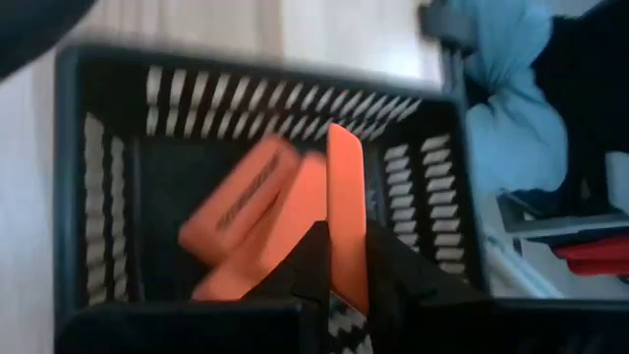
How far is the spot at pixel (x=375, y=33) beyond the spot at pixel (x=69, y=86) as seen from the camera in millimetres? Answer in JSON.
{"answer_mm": 123}
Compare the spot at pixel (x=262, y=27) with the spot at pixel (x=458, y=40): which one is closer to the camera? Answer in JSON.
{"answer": "spot at pixel (x=262, y=27)"}
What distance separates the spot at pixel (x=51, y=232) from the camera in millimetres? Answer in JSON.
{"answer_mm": 119}
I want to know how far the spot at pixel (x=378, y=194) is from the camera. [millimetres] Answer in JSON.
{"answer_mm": 193}
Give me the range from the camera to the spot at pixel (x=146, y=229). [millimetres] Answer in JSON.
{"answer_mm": 134}
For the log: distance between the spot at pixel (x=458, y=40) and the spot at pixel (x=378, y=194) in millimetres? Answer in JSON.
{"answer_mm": 146}
